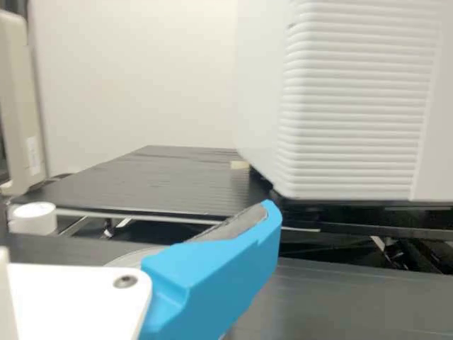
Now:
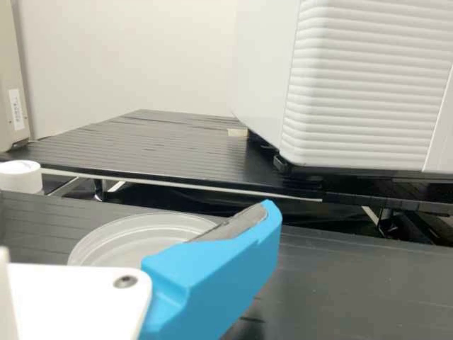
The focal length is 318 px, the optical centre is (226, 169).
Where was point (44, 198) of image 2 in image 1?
[55, 238]
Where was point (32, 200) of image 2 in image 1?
[46, 241]
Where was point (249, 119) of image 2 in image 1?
[248, 151]
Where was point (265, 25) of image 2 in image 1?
[258, 70]
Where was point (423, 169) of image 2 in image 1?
[411, 198]
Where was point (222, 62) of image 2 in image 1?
[224, 98]
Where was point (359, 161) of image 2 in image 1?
[349, 193]
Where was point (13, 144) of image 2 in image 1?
[30, 187]
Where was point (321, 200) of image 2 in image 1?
[319, 230]
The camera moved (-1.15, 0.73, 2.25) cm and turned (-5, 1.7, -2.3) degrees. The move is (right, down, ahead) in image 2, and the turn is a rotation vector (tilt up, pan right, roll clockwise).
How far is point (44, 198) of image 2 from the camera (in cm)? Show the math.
Match in image 1: (55, 238)
Lens distortion: small
With the camera's turn undone = (55, 238) rotated by (5, -1.7, 2.3) degrees = (43, 203)
Shift in y = 203 − 198 = 5 px, too small to triangulate
Depth ≈ 28.9 cm
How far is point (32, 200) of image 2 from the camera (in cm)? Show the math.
Match in image 1: (46, 241)
Lens distortion: small
With the camera's turn undone = (46, 241) rotated by (5, -1.7, 2.3) degrees = (34, 206)
Shift in y = 206 − 200 = 6 px, too small to triangulate
Depth ≈ 28.4 cm
